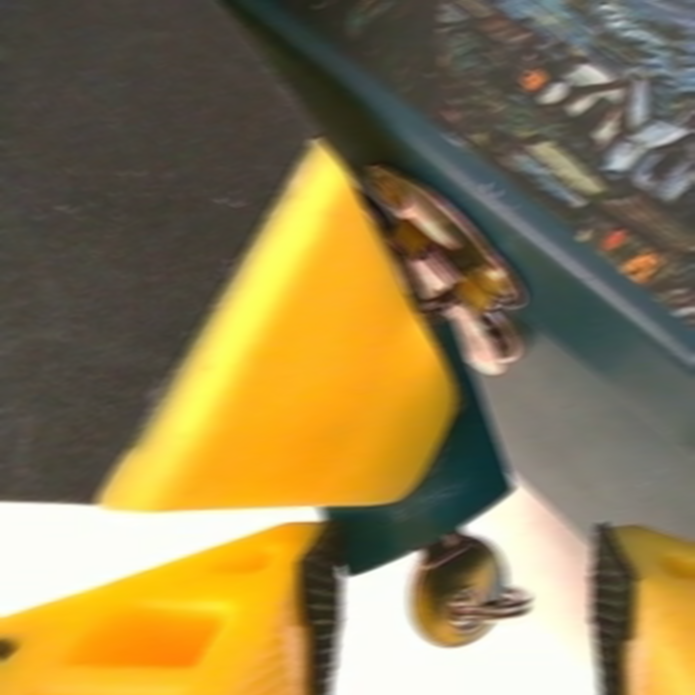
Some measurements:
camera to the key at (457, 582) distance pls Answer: around 0.101 meters
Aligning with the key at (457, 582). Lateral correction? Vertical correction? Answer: 0.001 meters left / 0.008 meters down
